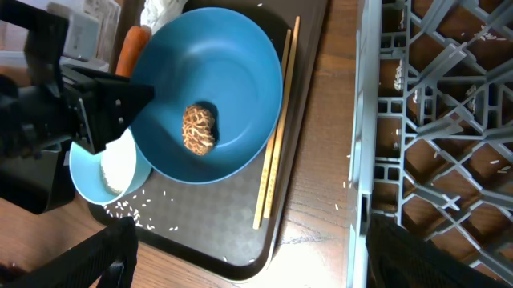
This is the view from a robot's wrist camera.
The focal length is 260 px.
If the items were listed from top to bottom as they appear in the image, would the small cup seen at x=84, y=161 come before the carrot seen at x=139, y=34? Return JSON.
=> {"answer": "no"}
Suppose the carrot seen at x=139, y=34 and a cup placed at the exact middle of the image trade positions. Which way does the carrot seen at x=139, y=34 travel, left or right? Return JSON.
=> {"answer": "right"}
